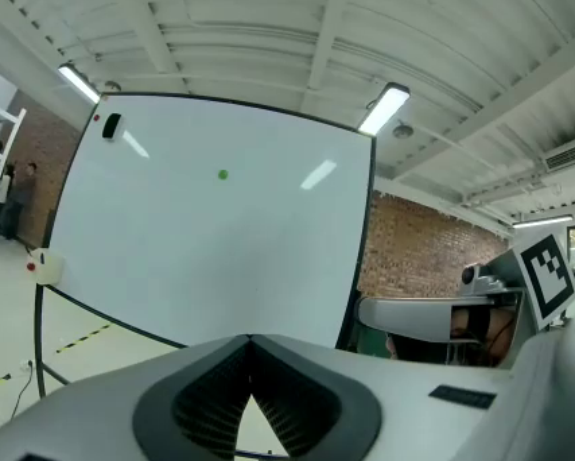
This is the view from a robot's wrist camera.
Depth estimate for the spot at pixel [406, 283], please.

About 311.6 centimetres

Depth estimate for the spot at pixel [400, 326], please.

About 12.8 centimetres

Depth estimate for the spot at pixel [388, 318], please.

About 13.5 centimetres

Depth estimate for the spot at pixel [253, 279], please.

About 62.6 centimetres

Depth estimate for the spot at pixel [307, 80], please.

About 187.2 centimetres

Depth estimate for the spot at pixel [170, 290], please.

About 57.6 centimetres

